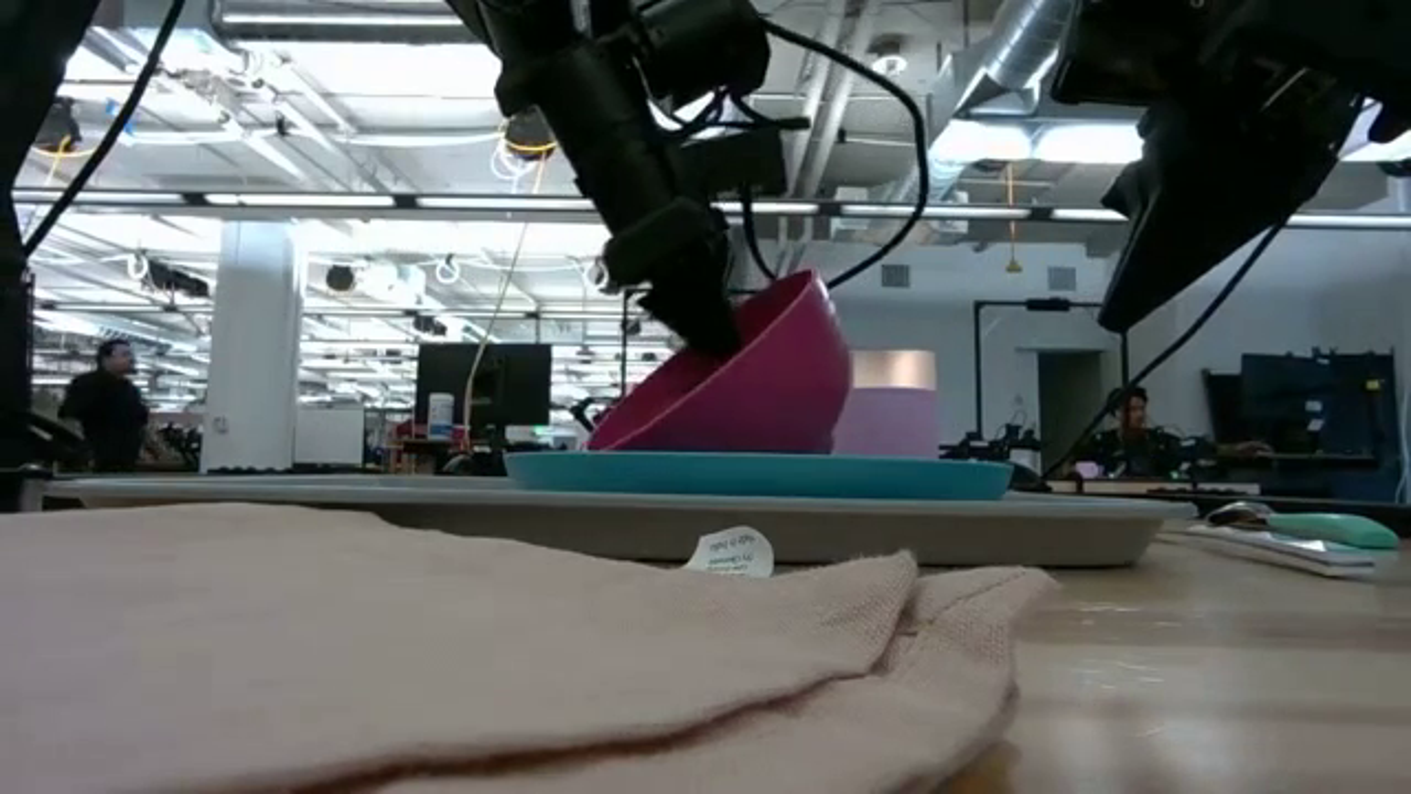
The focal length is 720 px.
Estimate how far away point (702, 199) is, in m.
0.332
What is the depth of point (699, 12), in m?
0.400
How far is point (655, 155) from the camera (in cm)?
39.8
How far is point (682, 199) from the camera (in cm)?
33.2
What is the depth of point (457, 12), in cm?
43.0
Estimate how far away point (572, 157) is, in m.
0.409
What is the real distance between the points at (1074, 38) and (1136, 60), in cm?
2.6
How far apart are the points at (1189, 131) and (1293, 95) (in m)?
0.033
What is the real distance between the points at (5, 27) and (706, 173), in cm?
37.3
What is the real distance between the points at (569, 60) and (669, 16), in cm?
6.2
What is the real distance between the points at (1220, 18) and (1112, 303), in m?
0.113
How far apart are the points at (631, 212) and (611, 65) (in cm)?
8.1
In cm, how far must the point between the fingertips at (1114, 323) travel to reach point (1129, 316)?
0.7
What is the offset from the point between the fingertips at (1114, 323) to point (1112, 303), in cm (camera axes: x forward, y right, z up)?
-0.4, -0.3, 0.8
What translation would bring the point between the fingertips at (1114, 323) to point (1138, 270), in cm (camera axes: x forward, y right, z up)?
-1.1, 0.4, 2.1
